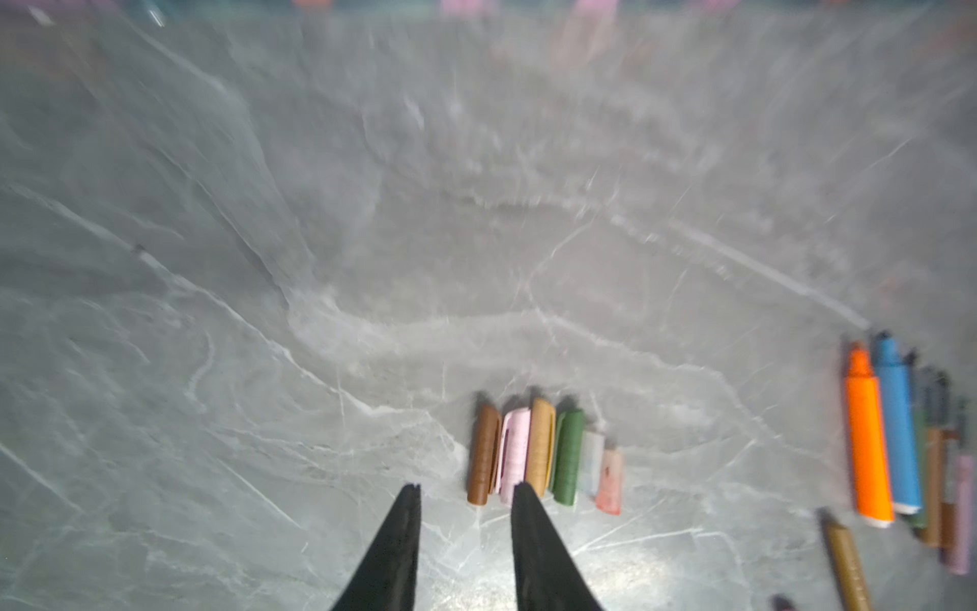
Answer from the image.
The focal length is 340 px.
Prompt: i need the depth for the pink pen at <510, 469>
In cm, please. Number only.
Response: 22.2

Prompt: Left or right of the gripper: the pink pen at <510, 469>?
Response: right

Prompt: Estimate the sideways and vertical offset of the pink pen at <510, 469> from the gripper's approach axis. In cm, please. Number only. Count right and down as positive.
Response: [2.9, 9.9]

